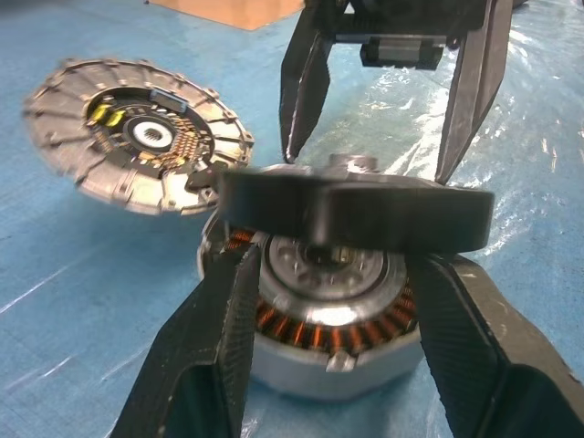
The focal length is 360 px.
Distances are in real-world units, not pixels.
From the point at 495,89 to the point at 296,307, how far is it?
9.9cm

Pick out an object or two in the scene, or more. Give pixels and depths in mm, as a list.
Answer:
- motor housing (318, 338): 112 mm

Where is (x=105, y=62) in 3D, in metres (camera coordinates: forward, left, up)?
(0.156, 0.084, 0.070)

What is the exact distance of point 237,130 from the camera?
17.6cm

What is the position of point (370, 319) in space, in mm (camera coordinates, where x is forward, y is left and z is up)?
(116, -24, -32)

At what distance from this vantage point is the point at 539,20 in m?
0.501

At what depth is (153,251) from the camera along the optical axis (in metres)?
0.169

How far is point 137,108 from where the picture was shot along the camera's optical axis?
15.8cm

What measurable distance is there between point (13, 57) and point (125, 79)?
0.835ft

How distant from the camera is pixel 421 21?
0.453 feet

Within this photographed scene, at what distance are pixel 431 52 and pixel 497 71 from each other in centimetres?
3.1

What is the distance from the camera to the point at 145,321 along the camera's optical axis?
0.471 feet

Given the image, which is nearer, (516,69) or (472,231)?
(472,231)

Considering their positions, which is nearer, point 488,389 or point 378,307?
point 488,389

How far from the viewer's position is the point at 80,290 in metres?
0.152

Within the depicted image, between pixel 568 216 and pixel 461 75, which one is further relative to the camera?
pixel 568 216

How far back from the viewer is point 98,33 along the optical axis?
0.377 meters

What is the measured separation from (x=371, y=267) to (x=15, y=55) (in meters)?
0.383
